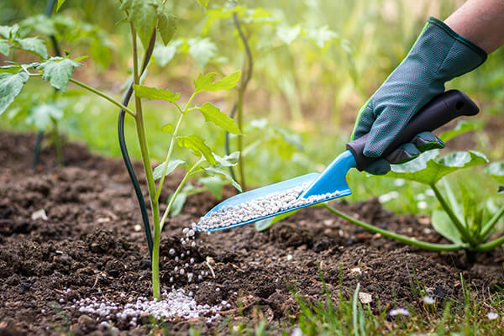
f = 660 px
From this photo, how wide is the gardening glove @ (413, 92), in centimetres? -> 9.0
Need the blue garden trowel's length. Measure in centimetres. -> 31.1
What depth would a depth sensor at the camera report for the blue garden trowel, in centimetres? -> 68.2
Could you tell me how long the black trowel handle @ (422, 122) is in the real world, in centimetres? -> 13.2
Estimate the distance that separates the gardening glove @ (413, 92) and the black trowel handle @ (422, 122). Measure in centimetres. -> 3.1
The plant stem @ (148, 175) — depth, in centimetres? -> 63.7
